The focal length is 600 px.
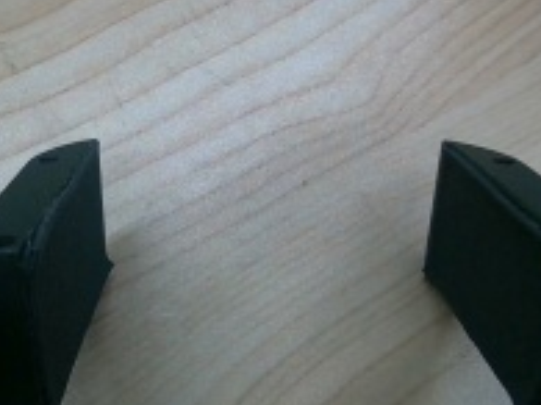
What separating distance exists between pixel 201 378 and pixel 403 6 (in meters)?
0.09

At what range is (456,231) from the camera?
0.294ft

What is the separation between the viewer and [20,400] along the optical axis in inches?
2.75

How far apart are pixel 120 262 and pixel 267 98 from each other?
0.148 ft

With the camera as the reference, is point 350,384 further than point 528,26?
No

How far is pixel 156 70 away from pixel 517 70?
0.08 metres

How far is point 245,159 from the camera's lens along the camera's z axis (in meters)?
0.12

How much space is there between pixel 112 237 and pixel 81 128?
0.081 ft

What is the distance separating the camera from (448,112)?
0.413 feet

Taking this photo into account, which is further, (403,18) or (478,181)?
(403,18)

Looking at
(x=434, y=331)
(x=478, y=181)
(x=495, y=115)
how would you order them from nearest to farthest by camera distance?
(x=478, y=181) → (x=434, y=331) → (x=495, y=115)

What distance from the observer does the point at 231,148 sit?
118 mm

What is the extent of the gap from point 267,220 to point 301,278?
1.3 centimetres

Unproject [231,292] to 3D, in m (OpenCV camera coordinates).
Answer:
(-0.007, 0.016, 0.106)

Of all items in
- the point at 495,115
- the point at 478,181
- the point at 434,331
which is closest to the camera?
the point at 478,181

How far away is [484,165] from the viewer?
0.284 feet

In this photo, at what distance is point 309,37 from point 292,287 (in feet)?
0.19

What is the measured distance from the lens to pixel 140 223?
110 millimetres

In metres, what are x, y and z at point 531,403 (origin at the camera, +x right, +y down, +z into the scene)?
(0.031, 0.024, 0.076)

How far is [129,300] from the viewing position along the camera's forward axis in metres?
0.10

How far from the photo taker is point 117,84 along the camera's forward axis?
0.12 meters

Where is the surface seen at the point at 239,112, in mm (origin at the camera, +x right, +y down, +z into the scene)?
(-6, -18, 122)

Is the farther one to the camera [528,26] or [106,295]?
[528,26]
